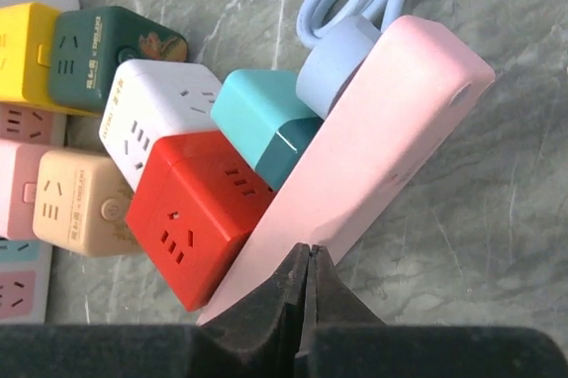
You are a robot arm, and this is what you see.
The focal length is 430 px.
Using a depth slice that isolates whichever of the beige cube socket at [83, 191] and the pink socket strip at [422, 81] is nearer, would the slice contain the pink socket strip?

yes

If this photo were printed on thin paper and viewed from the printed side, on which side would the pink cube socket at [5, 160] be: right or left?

left

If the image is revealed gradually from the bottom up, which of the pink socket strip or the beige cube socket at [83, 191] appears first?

the beige cube socket

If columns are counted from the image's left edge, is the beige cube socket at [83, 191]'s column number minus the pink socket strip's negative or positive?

negative

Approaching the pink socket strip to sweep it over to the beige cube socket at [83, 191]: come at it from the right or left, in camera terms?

right

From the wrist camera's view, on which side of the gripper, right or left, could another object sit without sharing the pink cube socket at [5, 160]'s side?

right

